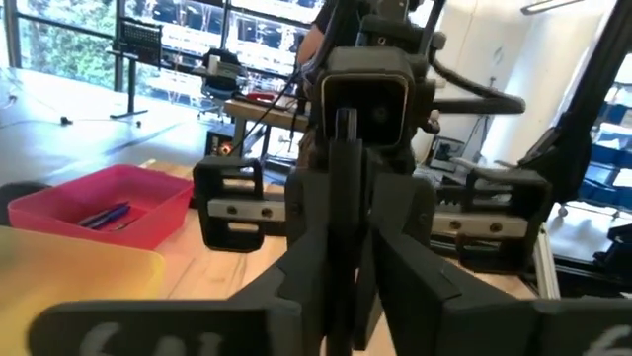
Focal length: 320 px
My fingers vs the pen seen at (345, 168): how far apart, left to right? In inches, please. Use a full sentence.
=> To line the gripper up with the pen seen at (345, 168), it needs to move 0.1 inches to the left.
